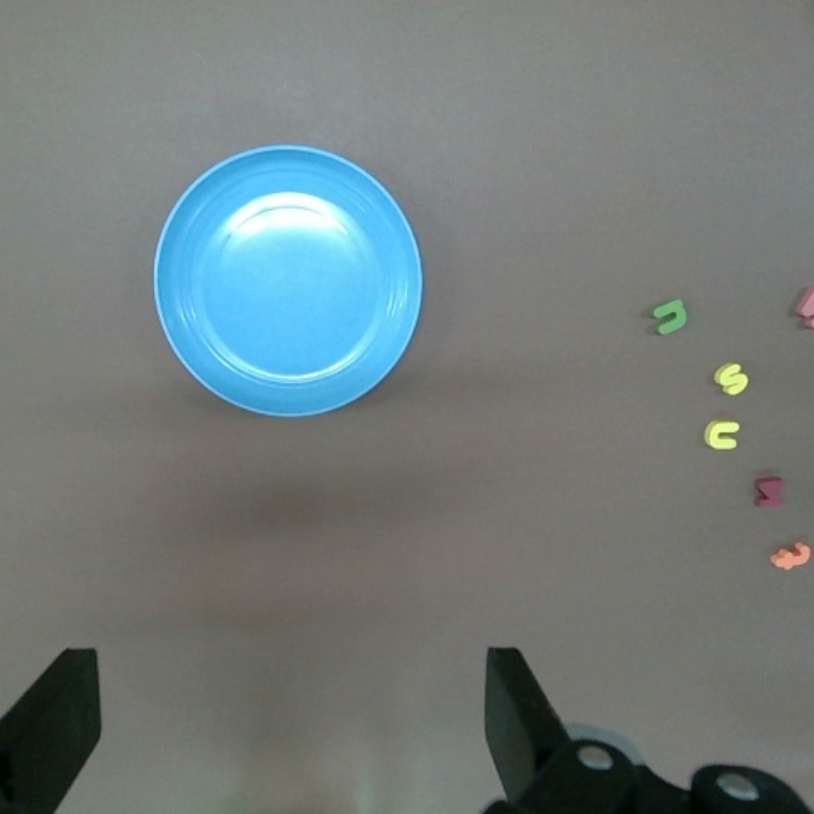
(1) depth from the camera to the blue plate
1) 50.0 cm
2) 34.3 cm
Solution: 1
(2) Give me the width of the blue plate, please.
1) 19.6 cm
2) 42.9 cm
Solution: 1
